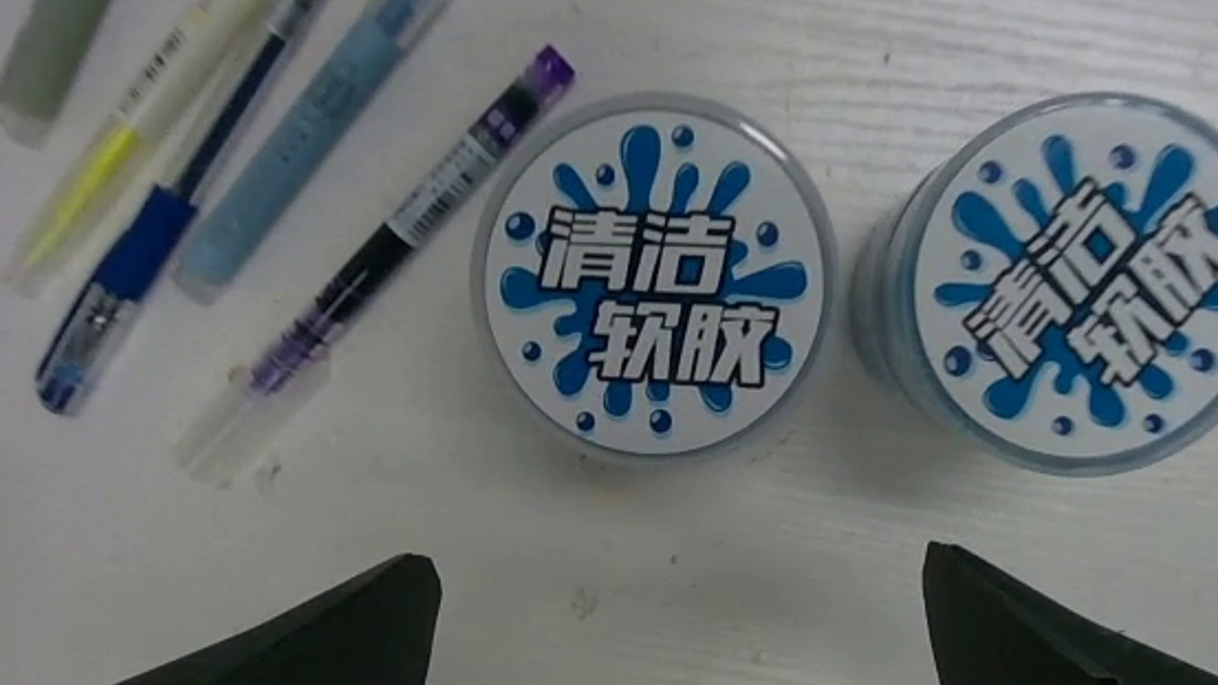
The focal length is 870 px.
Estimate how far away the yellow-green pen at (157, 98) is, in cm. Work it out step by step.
Physical span ≈ 1.4 cm
Edges: (135, 81), (180, 115)
Span in pixels = √((180 − 135)² + (115 − 81)²) = 56 px
Distance = focal length × physical span ÷ span in pixels = 870 × 1.4 ÷ 56 = 21.8 cm
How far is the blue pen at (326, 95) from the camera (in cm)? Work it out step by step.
Physical span ≈ 1.3 cm
Edges: (311, 83), (356, 119)
Span in pixels = √((356 − 311)² + (119 − 83)²) = 58 px
Distance = focal length × physical span ÷ span in pixels = 870 × 1.3 ÷ 58 = 19.5 cm
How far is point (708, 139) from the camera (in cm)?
14.6
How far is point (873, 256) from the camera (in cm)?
19.8
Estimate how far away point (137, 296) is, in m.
0.223
